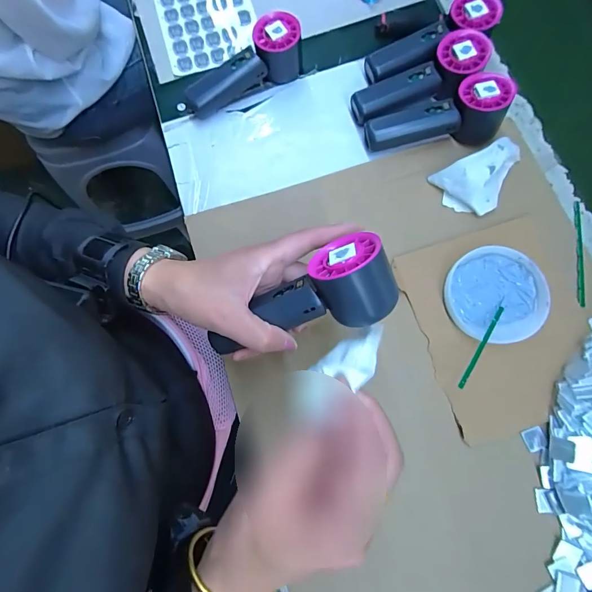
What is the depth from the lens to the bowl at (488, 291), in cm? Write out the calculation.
Edge pixels: (443, 294), (550, 295)
Real size across the view: about 11.3 cm
Size in the image = sqrt((550 - 443)^2 + (295 - 294)^2) = 107 px
Focal length: about 360 px
Depth = focal length * real size / size in the image = 360 * 11.3 / 107 = 38.0 cm
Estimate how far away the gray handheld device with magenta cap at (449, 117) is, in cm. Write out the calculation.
Edge pixels: (369, 151), (517, 86)
Real size across the view: about 18.6 cm
Size in the image = sqrt((517 - 369)^2 + (151 - 86)^2) = 162 px
Depth = focal length * real size / size in the image = 360 * 18.6 / 162 = 41.3 cm
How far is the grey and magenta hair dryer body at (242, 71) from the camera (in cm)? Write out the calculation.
Edge pixels: (185, 89), (299, 41)
Real size across the view: about 15.2 cm
Size in the image = sqrt((299 - 185)^2 + (89 - 41)^2) = 124 px
Depth = focal length * real size / size in the image = 360 * 15.2 / 124 = 44.1 cm
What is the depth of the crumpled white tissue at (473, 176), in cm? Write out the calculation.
Edge pixels: (441, 201), (519, 158)
Real size across the view: about 10.0 cm
Size in the image = sqrt((519 - 441)^2 + (201 - 158)^2) = 89 px
Depth = focal length * real size / size in the image = 360 * 10.0 / 89 = 40.4 cm
